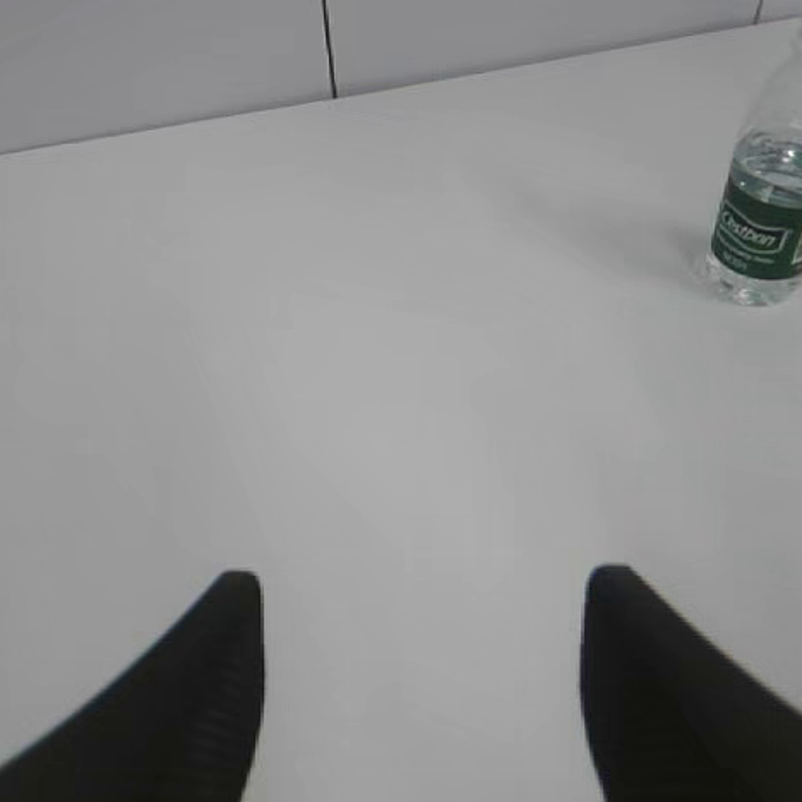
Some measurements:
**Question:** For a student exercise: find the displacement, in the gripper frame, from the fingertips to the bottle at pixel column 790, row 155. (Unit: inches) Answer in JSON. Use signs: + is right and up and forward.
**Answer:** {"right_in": 8.0, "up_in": 1.0, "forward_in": 14.6}

